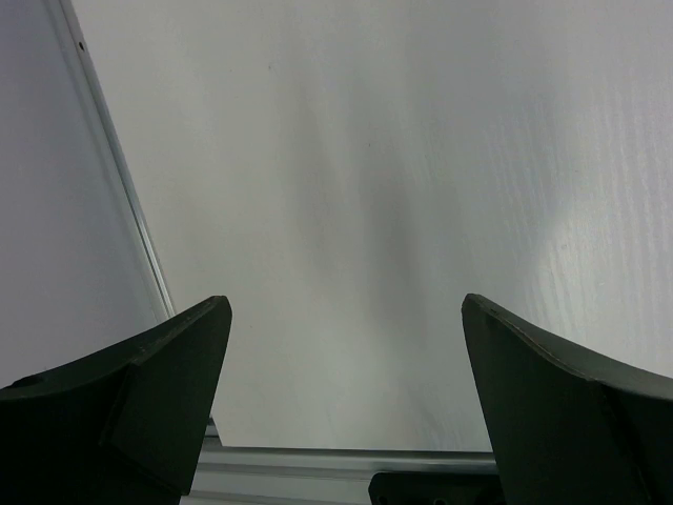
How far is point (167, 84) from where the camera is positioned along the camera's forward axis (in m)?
0.27

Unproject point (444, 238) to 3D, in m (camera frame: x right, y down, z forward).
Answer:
(0.058, -0.008, 0.232)

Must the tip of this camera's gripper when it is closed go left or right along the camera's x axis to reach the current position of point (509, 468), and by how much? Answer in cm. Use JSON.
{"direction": "right", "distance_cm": 4.3}

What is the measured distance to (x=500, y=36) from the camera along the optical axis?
198mm

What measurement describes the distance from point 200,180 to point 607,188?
24.3cm

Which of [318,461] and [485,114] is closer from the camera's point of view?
[485,114]

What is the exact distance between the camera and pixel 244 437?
1.078ft

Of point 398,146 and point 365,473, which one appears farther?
point 365,473

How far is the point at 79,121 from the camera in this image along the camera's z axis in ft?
1.11

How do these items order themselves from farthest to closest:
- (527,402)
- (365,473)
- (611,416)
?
(365,473) > (527,402) > (611,416)

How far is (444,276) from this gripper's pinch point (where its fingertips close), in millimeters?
106

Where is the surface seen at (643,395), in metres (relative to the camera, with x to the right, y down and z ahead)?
(0.045, 0.021, 0.060)

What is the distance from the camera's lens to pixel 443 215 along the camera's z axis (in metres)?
0.23

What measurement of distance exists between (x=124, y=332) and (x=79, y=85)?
0.21m

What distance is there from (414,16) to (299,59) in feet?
0.22

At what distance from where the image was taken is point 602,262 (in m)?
0.21

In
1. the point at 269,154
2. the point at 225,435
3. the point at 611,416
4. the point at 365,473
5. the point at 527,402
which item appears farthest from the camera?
the point at 225,435

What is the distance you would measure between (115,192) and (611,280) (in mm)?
360

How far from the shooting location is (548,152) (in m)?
0.20

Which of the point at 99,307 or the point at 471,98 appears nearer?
the point at 471,98

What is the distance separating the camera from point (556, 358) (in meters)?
0.09

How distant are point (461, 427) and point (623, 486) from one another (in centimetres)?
20.8

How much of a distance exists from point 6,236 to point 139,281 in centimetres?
9.8

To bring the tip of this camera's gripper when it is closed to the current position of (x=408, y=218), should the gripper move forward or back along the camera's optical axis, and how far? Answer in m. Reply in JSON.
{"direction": "forward", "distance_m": 0.088}

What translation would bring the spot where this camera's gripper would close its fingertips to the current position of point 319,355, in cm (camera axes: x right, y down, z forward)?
(-1.7, 5.1, 13.4)

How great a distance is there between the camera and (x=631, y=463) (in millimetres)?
61

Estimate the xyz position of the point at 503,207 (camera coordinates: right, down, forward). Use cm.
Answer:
(8.5, -2.4, 21.7)
